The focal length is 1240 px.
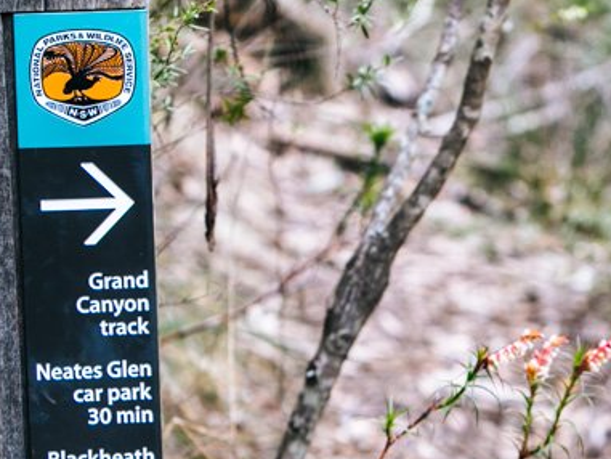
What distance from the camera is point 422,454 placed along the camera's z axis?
5322 mm

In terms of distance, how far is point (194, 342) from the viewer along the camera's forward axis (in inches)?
186

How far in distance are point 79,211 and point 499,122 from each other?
686 centimetres

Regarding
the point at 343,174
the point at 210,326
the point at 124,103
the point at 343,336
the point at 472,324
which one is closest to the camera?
the point at 124,103

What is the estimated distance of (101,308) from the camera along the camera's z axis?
205 cm

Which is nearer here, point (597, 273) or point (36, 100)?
point (36, 100)

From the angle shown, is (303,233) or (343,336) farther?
(303,233)

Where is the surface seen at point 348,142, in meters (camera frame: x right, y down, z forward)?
(0.30, -0.59, 8.51)

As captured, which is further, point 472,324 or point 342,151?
point 342,151

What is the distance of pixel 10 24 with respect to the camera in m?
2.07

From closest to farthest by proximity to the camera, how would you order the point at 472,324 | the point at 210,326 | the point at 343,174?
1. the point at 210,326
2. the point at 472,324
3. the point at 343,174

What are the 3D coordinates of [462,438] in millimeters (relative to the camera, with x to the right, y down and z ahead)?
(720, 960, 5619)

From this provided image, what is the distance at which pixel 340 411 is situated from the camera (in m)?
5.63

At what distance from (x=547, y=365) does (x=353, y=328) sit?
55 centimetres

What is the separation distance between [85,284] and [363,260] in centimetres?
77

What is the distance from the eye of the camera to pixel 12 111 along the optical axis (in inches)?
81.5

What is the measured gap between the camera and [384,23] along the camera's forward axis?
26.5ft

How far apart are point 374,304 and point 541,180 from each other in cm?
575

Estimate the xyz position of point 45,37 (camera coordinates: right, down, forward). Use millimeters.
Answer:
(-410, -304, 2060)

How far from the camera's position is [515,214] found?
8.33m

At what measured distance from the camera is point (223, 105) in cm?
288

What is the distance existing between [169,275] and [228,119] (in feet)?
7.16

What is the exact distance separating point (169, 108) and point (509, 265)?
526cm
